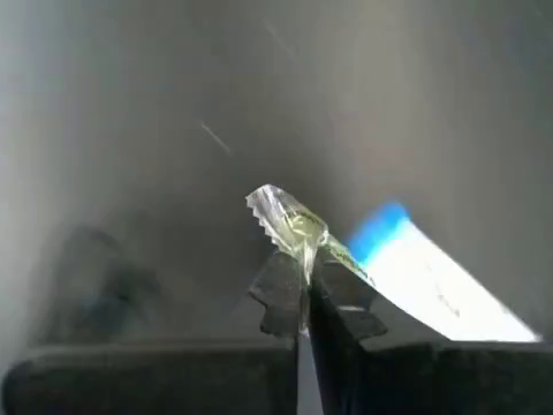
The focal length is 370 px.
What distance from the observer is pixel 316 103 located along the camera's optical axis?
161mm

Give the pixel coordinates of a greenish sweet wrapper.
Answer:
[289, 223]

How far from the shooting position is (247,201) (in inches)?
6.48

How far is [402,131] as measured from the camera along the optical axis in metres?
0.16

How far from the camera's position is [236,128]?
0.536ft

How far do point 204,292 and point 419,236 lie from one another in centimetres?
9.7

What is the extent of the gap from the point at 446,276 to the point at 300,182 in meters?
0.07

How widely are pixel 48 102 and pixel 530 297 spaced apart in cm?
22.8

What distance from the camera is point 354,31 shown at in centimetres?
15.9

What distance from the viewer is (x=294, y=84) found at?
161 mm

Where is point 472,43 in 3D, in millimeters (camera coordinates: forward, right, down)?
(156, 81, -68)

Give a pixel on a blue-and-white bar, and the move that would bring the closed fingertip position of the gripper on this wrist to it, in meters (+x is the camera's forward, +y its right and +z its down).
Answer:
[416,271], offset (0.052, 0.053, 0.009)

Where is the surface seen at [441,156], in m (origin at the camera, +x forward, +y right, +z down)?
(0.159, 0.069, -0.022)

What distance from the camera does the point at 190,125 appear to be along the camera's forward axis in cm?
16.4

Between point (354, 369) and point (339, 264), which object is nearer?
point (354, 369)

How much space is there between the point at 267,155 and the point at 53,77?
0.344 feet

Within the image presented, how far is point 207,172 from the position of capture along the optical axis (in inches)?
6.50

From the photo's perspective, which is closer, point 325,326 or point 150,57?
point 325,326
